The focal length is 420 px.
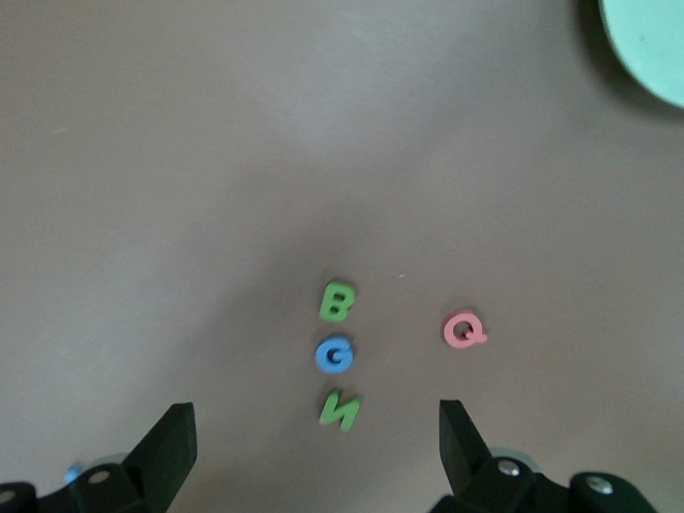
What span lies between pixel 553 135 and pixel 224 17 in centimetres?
25.7

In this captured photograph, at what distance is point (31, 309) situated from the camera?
0.344 meters

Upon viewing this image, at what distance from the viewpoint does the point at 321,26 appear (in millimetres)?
291

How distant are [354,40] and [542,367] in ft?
1.045

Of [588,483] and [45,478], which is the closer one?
[588,483]

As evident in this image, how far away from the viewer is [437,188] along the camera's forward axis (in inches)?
12.83

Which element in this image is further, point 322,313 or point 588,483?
point 322,313

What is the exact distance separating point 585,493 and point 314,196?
0.266m

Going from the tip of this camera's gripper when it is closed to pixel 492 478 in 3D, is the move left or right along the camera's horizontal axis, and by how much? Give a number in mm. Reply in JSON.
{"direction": "right", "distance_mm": 47}

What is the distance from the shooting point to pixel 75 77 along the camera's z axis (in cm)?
29.5

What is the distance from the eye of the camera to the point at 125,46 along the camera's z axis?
0.291 meters

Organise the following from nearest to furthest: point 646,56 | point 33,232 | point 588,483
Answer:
point 588,483, point 646,56, point 33,232

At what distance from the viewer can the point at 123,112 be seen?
303 mm

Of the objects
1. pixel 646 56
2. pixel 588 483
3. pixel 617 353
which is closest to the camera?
pixel 588 483

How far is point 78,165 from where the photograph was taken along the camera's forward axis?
1.025 ft

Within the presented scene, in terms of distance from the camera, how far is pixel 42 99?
0.980ft

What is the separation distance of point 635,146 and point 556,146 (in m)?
0.063

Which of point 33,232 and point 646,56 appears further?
point 33,232

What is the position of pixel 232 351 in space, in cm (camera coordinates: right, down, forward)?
(-9.8, 8.1, 36.1)

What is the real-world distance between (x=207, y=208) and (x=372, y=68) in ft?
0.537

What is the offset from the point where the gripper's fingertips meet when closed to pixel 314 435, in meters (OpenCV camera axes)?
(-0.017, 0.107, 0.224)

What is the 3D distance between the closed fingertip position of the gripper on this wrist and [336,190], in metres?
0.196

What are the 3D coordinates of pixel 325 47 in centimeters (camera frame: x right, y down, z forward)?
(-1.4, -15.1, 29.5)

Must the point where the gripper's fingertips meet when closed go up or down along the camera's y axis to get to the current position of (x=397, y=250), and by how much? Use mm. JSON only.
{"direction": "up", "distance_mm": 66}

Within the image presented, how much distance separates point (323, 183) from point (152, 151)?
0.131 meters

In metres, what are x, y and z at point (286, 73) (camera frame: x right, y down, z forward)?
(-0.042, -0.134, 0.299)

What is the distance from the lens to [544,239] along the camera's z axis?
340 millimetres
